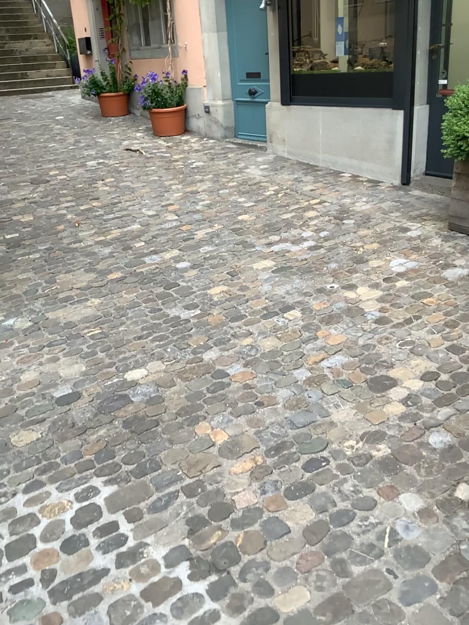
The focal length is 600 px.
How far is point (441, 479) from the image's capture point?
2.13 m

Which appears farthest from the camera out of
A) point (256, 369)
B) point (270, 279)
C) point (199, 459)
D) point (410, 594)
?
point (270, 279)

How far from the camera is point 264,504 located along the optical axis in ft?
6.82

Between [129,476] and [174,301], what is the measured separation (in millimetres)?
1465

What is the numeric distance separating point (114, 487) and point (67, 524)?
214 mm

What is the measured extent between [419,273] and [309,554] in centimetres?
226

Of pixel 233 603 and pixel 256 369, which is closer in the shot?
pixel 233 603

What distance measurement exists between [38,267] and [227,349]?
1808 mm

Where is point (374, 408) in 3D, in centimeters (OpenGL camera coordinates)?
(59, -40, -251)

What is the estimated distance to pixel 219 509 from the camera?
207 centimetres

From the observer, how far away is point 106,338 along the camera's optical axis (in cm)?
319

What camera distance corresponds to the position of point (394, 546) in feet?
6.20

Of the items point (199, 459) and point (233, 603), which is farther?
point (199, 459)

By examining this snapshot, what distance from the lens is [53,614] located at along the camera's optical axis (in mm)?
1733

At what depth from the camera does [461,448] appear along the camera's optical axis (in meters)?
2.27

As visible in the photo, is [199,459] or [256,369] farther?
[256,369]

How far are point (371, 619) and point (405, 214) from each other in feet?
11.7

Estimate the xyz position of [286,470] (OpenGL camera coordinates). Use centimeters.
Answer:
(19, -58, -222)

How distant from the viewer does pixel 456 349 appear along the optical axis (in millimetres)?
2883

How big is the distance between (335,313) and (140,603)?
194 cm

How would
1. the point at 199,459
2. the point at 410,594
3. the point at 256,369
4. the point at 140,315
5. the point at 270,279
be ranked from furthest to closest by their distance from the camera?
the point at 270,279, the point at 140,315, the point at 256,369, the point at 199,459, the point at 410,594

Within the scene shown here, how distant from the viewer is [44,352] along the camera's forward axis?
3.10 m

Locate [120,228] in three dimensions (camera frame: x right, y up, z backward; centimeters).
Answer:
(-91, 67, -477)
